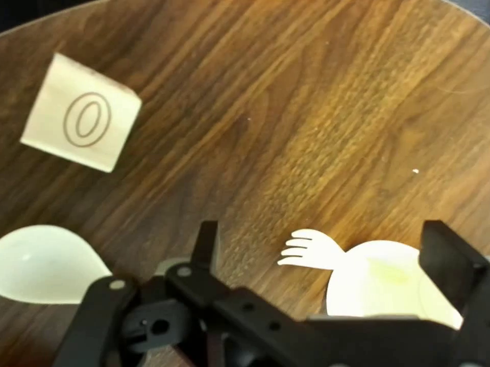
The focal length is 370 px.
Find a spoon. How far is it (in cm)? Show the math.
Pixel: (42, 265)
Opposite edges: (44, 225), (44, 304)
Apparent size = 304 - 225 = 79 px
Actual size ≈ 3.7 cm
Distance from the camera = focal length * actual size / apparent size = 370 * 3.7 / 79 = 17.3 cm
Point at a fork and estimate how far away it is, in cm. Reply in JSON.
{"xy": [323, 255], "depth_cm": 26.5}
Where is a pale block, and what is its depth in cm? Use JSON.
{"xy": [81, 114], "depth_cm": 13.1}
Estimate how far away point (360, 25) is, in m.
0.210
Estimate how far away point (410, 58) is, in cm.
23.6
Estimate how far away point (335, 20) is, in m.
0.201
